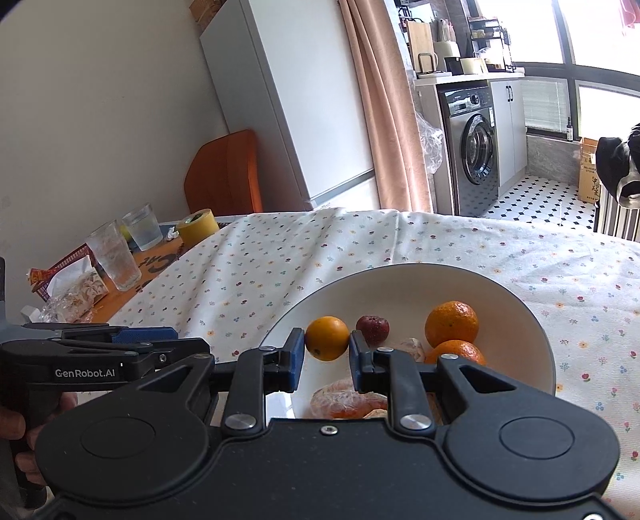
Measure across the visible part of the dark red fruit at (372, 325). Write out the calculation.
True size ≈ 2.5 cm
Edge pixels: (365, 315), (384, 341)
Apparent size = √((384 - 365)² + (341 - 315)²) = 32 px
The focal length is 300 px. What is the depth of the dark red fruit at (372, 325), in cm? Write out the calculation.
Distance = focal length · true size / apparent size = 300 · 2.5 / 32 = 23.4 cm
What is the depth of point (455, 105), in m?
1.33
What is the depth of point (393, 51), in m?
0.94
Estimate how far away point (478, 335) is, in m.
0.20
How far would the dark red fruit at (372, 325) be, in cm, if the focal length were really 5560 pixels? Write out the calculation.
Distance = focal length · true size / apparent size = 5560 · 2.5 / 32 = 434.4 cm
